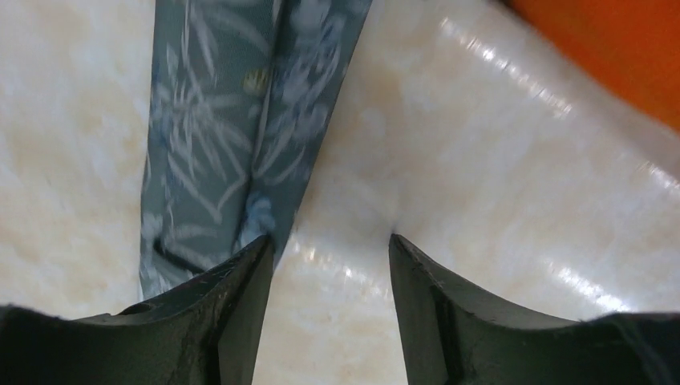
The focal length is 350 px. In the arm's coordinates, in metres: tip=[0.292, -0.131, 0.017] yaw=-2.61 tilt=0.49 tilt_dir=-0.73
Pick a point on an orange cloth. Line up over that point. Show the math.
Orange cloth: at (610, 55)
Where the gripper would land: (333, 235)
Gap right in the image ≈ 0.085 m
Gap up in the image ≈ 0.076 m
Image right, in the arm's axes = (cos(yaw), sin(yaw)) = (cos(-2.61), sin(-2.61)) = (-0.862, -0.507)
Image up, in the arm's axes = (-sin(yaw), cos(yaw)) = (0.507, -0.862)
Move = gap right × image right + gap up × image up = 0.085 × (-0.862, -0.507) + 0.076 × (0.507, -0.862) = (-0.035, -0.109) m
Target = tip + move = (0.292, -0.131) + (-0.035, -0.109) = (0.257, -0.240) m
Distance to move = √((-0.035)² + (-0.109)²) = 0.114 m
Already lined up (within 0.02 m)? 0.114 ≥ 0.02, so no
